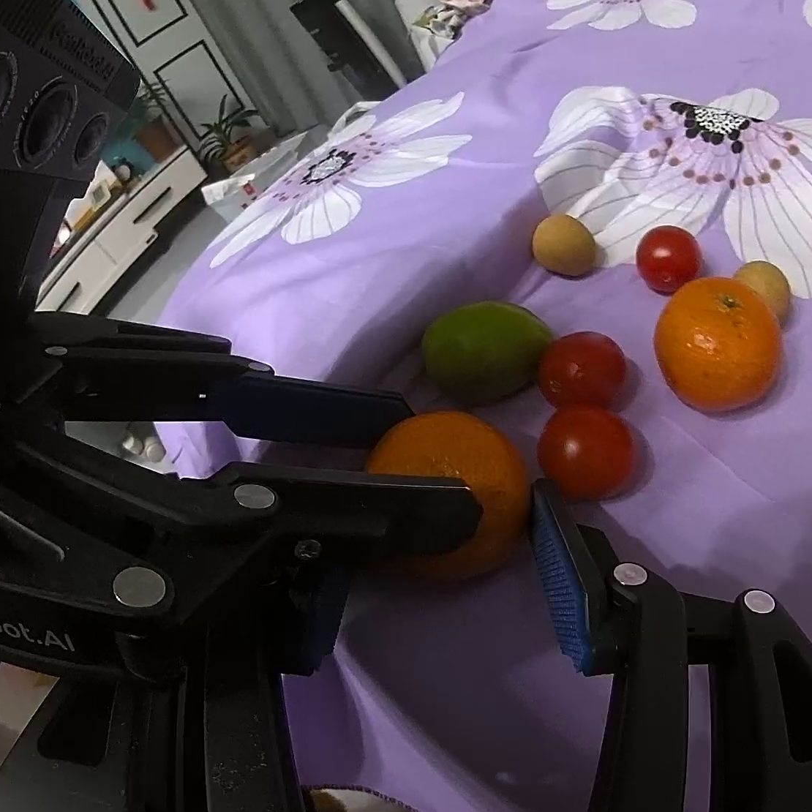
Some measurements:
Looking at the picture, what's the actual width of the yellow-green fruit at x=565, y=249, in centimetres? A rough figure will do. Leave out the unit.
3
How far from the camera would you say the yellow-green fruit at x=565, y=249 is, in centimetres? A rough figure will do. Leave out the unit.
18
